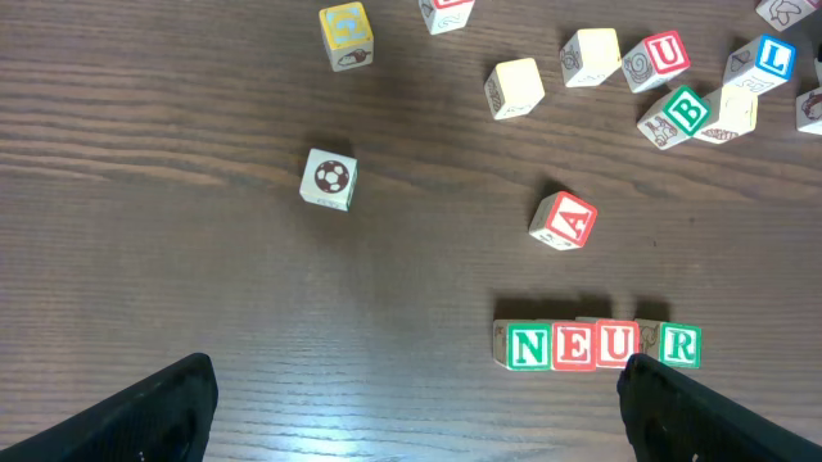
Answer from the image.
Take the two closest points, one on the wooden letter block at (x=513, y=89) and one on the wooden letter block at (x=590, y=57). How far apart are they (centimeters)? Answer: 3.5
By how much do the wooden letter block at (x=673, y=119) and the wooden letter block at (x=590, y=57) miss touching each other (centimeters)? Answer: 3.8
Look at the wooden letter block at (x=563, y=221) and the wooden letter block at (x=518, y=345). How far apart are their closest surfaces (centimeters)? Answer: 5.1
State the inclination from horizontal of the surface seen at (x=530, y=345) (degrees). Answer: 1
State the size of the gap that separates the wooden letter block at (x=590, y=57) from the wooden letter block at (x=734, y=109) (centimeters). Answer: 7.3
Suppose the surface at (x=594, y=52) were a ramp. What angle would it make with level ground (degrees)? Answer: 5
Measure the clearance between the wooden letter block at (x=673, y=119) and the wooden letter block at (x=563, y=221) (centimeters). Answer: 8.9
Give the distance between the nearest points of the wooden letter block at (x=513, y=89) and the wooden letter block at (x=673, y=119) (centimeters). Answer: 8.8
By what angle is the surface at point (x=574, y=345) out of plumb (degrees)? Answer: 89
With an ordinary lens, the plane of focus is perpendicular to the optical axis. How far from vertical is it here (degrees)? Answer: 80
